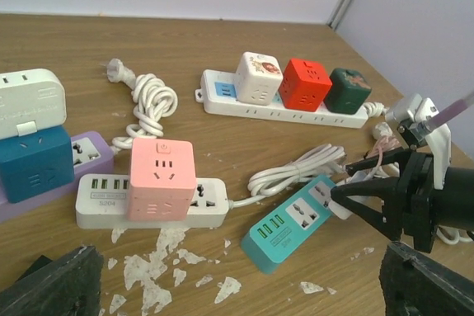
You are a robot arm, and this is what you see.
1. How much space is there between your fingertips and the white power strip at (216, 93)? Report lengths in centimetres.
It measures 41.9 cm.
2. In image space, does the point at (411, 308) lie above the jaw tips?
No.
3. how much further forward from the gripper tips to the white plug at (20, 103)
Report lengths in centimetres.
About 17.1 cm along the axis.
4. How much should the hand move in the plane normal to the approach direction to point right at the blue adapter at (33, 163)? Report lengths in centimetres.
Aligning the claw with the blue adapter at (33, 163) in gripper coordinates takes 17.7 cm to the left and 5.9 cm down.
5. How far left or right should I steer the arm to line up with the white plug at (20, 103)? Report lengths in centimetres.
It comes to 17.2 cm to the left.
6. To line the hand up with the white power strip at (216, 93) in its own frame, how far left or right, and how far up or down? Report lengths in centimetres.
It's 3.4 cm to the left and 6.6 cm down.
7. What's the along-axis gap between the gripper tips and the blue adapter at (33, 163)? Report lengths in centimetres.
The blue adapter at (33, 163): 17.2 cm.
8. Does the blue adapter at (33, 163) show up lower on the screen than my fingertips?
No.
